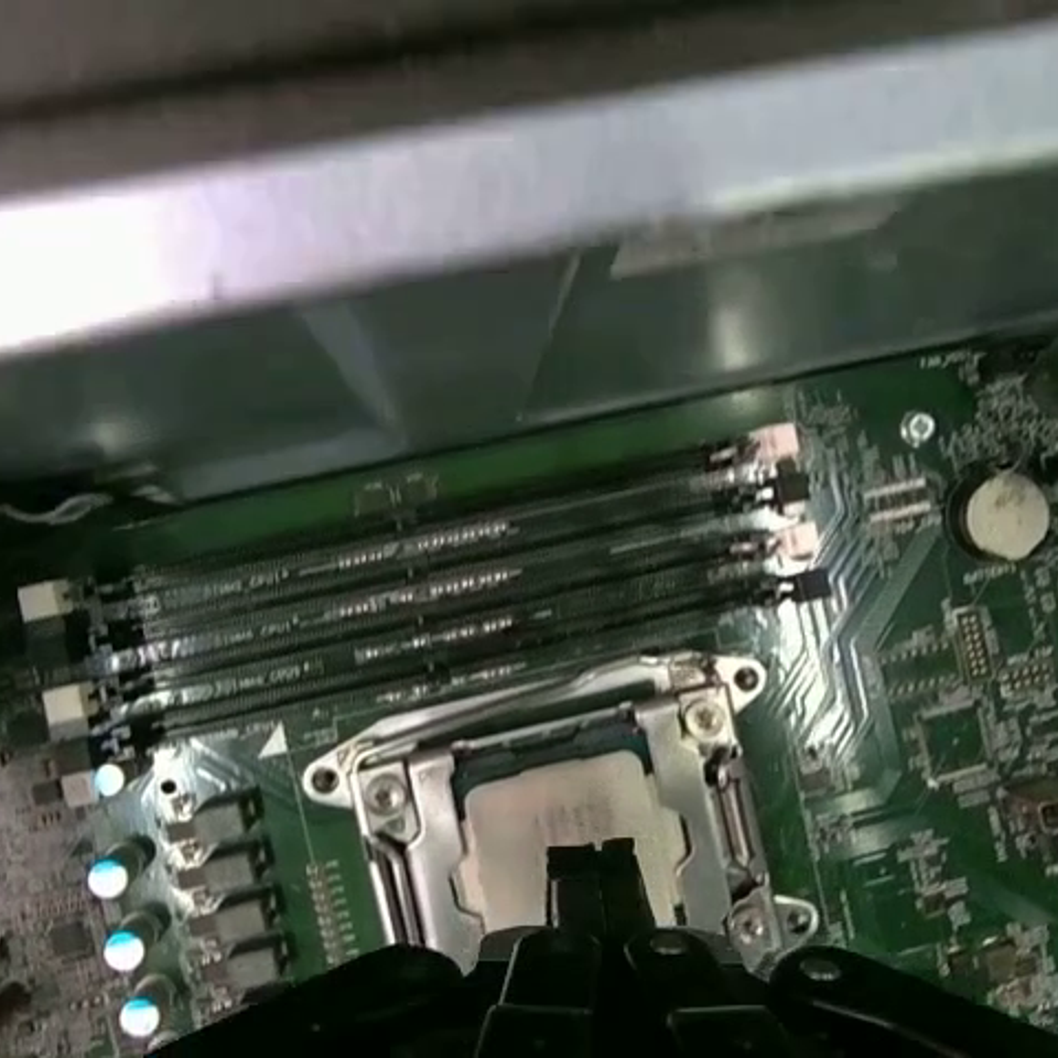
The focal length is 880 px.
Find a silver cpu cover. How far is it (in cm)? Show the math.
Pixel: (463, 787)
Endpoints: (373, 880), (751, 800)
Size in the image = sqrt((751 - 373)^2 + (880 - 800)^2) = 386 px
True size ≈ 8.2 cm
Distance from the camera = focal length * true size / size in the image = 880 * 8.2 / 386 = 18.7 cm
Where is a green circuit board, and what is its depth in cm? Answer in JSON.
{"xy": [953, 677], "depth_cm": 20.0}
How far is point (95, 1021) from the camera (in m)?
0.180
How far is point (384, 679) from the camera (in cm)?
18.6
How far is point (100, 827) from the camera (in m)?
0.181
